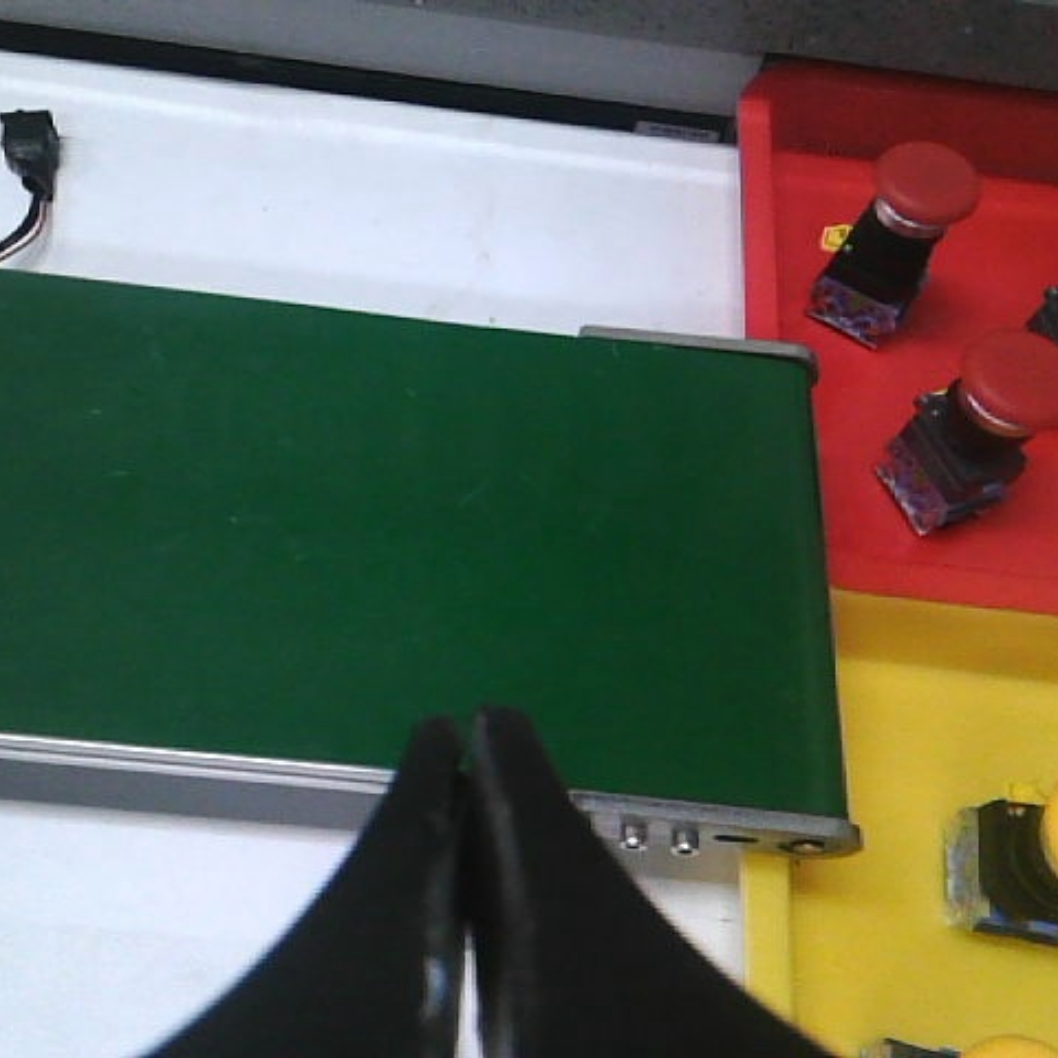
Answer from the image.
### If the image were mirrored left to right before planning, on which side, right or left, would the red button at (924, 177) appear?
Left

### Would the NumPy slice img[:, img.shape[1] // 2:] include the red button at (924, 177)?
Yes

